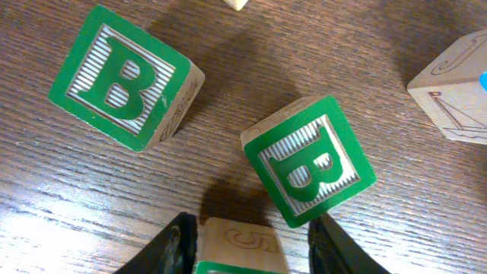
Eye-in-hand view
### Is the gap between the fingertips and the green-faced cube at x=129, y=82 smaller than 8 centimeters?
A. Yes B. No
A.

